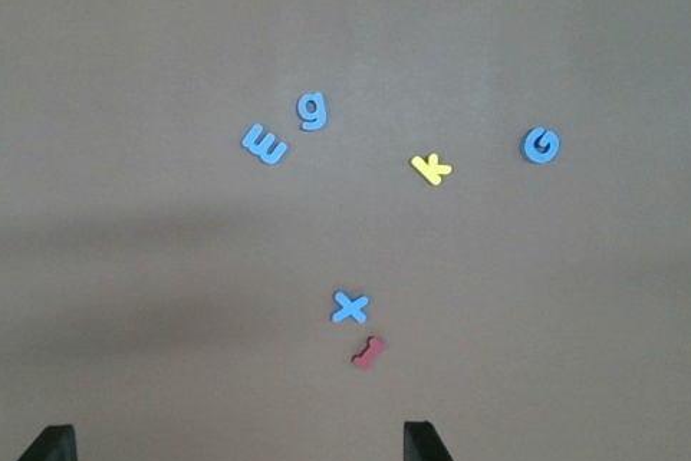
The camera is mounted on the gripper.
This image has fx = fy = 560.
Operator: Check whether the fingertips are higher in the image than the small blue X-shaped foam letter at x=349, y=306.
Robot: No.
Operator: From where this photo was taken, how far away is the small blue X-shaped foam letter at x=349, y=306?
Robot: It's about 52 centimeters away.
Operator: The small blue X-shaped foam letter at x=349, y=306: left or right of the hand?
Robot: Right, that's it.
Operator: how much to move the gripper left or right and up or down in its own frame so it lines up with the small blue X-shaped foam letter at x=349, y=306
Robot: The gripper should go 8 centimeters right and 5 centimeters down.
